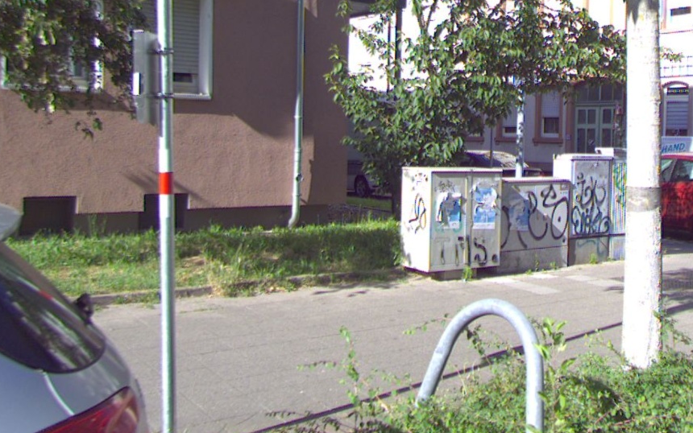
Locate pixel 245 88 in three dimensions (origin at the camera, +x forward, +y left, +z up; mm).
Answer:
(11004, 1337, 1666)

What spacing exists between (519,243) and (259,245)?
2.91m

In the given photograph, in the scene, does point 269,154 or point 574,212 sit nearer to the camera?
point 574,212

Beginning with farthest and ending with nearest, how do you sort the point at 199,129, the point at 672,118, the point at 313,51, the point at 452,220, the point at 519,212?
the point at 313,51
the point at 199,129
the point at 519,212
the point at 452,220
the point at 672,118

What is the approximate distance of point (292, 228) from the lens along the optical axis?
10.8 meters

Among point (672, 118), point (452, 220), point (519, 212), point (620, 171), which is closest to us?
point (672, 118)

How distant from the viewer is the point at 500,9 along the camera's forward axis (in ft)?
31.5

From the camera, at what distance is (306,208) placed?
1185cm

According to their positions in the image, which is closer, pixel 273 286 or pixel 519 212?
pixel 273 286

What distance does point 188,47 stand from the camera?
1092 centimetres

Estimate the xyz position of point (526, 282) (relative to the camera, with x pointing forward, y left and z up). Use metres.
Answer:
(7.99, -1.82, -0.65)

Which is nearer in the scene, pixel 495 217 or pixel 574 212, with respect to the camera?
pixel 495 217

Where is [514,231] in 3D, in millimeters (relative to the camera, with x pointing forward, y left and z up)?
(8837, -1890, -166)

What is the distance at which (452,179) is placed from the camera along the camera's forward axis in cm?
814

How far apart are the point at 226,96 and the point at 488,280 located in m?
4.63

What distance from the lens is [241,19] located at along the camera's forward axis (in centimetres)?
1090

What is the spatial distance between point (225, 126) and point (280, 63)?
1175 mm

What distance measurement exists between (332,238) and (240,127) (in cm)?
218

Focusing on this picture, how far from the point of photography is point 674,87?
129 inches

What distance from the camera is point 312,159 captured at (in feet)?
38.1

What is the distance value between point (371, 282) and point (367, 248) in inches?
52.2

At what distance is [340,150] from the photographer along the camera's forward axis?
11.8 metres

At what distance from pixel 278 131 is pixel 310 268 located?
11.9 ft
